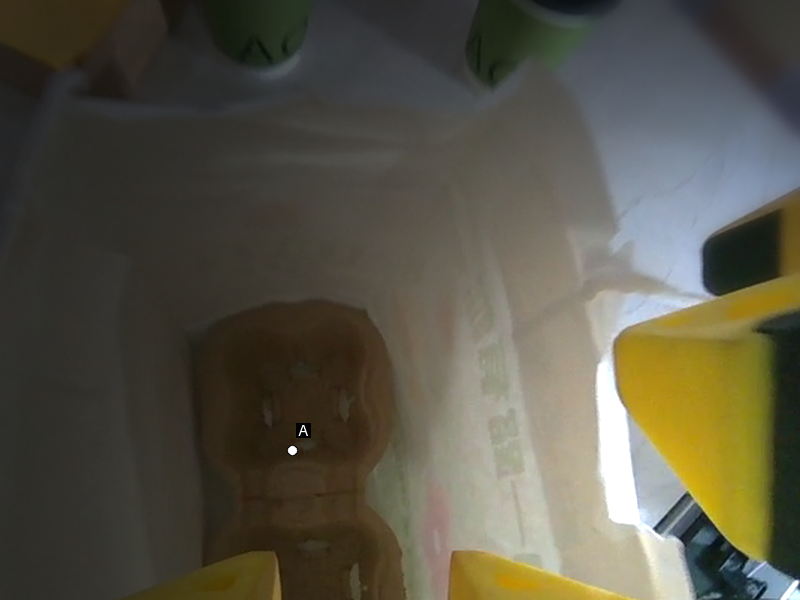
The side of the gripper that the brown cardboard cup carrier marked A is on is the left.
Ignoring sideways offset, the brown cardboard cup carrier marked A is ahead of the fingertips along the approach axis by 22.2 cm.
